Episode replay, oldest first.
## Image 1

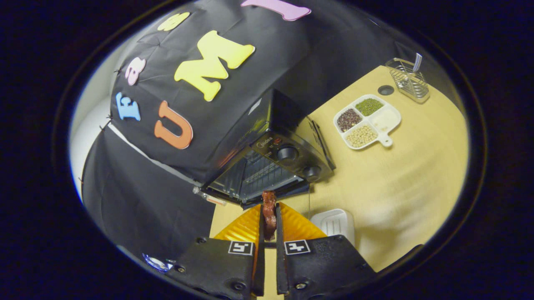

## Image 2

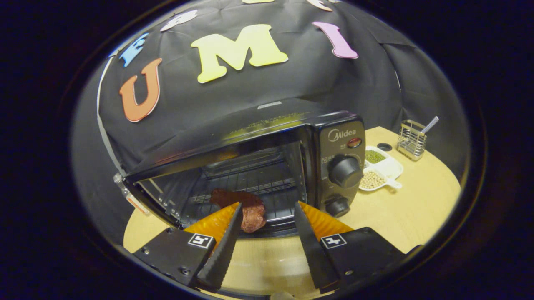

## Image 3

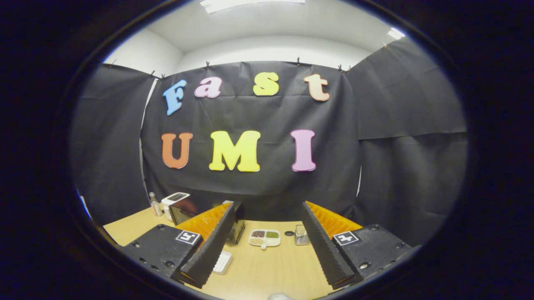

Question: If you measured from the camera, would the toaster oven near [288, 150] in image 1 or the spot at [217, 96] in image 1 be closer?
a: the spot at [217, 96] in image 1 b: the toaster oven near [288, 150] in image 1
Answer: b

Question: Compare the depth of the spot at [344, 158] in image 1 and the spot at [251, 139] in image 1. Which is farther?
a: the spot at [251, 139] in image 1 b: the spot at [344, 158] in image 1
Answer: b

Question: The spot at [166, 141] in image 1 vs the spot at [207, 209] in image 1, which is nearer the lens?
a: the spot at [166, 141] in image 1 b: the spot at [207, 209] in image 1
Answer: a

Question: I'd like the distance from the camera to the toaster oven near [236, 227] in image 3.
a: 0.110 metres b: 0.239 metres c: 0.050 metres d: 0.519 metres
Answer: d

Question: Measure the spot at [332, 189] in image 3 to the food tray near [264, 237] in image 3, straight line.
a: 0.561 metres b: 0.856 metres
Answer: a

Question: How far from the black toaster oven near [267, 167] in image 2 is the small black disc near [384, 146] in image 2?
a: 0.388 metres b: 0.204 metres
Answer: a

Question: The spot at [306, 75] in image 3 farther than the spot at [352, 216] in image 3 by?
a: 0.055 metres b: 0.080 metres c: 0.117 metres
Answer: c

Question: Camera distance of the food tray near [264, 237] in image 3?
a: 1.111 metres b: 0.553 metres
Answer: b

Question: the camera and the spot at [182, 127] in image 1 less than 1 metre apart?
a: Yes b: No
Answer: a

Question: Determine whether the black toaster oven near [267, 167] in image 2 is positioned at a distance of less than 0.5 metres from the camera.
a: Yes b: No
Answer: a

